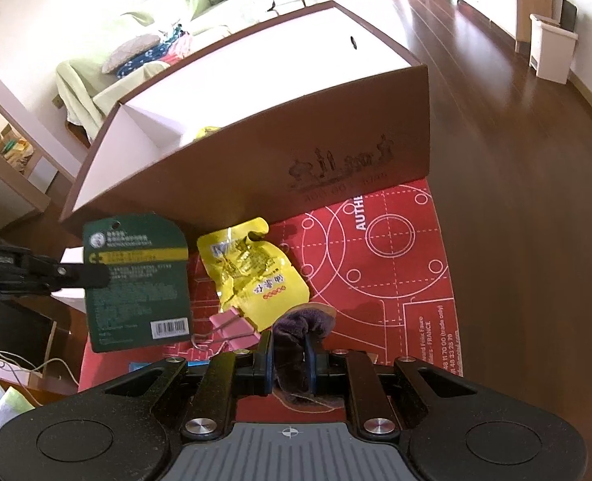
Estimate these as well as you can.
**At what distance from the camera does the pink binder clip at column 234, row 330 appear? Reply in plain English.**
It's roughly 22.4 centimetres from the lens.

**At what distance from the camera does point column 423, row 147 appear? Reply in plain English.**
It's roughly 22.8 centimetres from the lens.

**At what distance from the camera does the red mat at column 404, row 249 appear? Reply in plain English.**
It's roughly 23.6 centimetres from the lens.

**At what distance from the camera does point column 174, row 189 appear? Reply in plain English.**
It's roughly 22.7 centimetres from the lens.

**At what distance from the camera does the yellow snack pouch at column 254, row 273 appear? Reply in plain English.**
It's roughly 25.0 centimetres from the lens.

